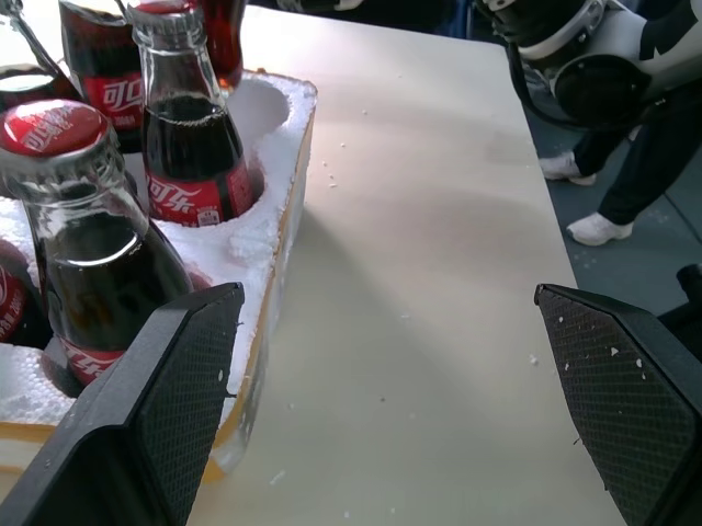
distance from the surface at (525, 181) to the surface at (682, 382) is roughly 38.2cm
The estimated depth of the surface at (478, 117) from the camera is 47.7cm.
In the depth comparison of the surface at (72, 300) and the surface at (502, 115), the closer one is the surface at (72, 300).
